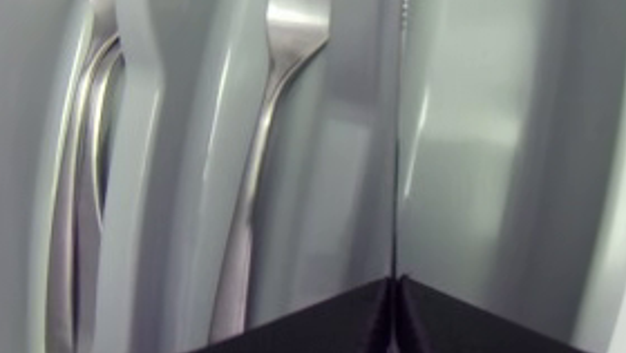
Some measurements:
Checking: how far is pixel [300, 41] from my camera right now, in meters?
about 0.14m
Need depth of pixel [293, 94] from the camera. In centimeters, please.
about 15cm
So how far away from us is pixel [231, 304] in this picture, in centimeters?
about 15cm
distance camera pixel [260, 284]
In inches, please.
about 6in
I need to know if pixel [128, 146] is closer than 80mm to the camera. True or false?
false
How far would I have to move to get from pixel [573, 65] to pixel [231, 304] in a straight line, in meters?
about 0.12m
